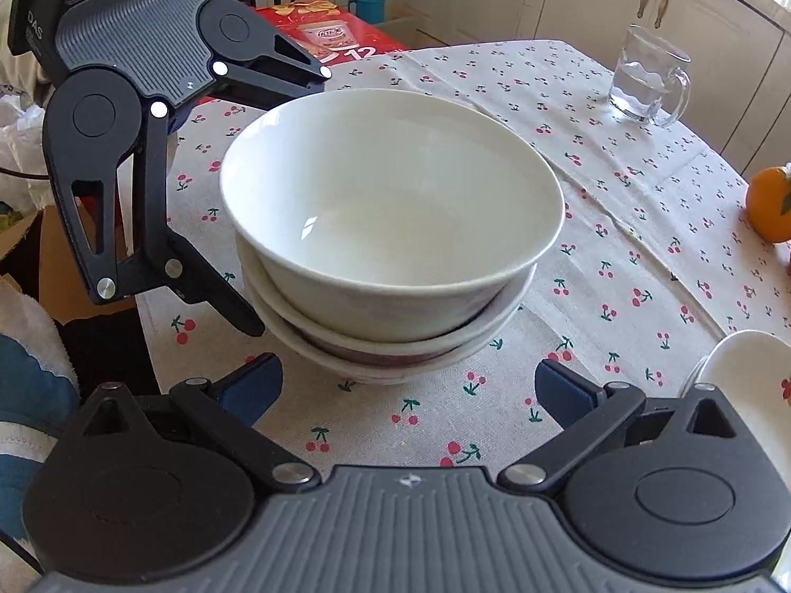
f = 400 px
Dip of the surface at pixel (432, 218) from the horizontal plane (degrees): 24
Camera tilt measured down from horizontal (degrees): 57
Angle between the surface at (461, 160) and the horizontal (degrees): 56
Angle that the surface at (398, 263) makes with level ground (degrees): 7
